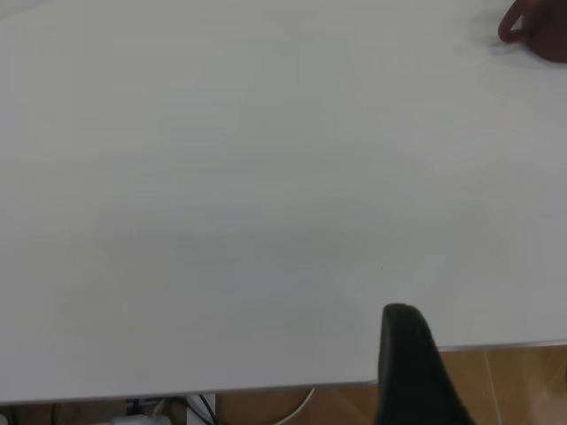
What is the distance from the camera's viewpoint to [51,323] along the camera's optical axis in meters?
0.47

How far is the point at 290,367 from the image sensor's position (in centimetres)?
45.1

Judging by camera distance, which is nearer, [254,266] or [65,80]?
[254,266]

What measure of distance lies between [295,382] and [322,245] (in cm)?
12.5

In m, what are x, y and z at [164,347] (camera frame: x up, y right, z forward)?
(-0.109, -0.106, 0.461)

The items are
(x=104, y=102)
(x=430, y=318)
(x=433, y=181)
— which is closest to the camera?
(x=430, y=318)

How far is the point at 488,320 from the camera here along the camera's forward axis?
46.4cm

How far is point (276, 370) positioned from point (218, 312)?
0.07m

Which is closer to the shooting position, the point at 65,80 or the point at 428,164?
the point at 428,164

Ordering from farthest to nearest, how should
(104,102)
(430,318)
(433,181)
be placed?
(104,102), (433,181), (430,318)

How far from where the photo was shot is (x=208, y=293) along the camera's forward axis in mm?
482

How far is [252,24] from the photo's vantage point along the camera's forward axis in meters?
0.62

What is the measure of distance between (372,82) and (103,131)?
0.29 meters

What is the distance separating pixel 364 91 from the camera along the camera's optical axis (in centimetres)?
57.8

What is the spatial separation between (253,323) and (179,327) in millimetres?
64

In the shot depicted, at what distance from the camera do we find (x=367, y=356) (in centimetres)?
45.3

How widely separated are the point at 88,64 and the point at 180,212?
217mm

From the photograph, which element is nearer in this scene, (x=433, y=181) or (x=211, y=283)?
(x=211, y=283)

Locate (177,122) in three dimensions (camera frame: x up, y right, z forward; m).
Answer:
(0.100, -0.116, 0.564)

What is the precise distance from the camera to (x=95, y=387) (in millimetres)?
449

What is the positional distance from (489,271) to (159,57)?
1.347ft

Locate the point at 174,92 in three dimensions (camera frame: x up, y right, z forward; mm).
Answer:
(135, -122, 582)

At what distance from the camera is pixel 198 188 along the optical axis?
1.738 feet
